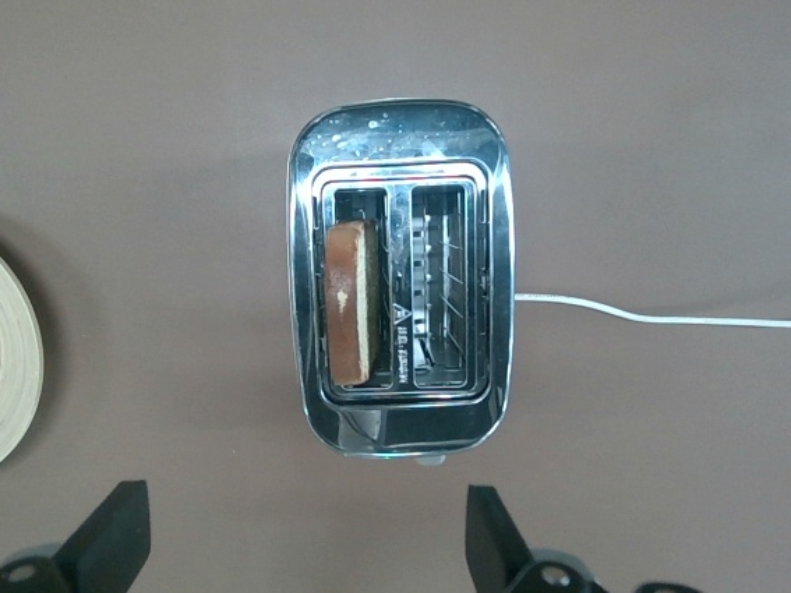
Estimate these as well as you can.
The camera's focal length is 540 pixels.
to point at the bread at pixel (x=350, y=249) how must the gripper move in left right and up down
Use a full sentence.

The horizontal and vertical correction to target the bread at pixel (x=350, y=249) is 13 millimeters right and 72 millimeters up.

How far past the fingertips, in the pointing direction, is the bread at pixel (x=350, y=249)? Use a full sentence.

Measured along the approach axis, the fingertips are short of the bread at pixel (x=350, y=249) by 165 millimeters.

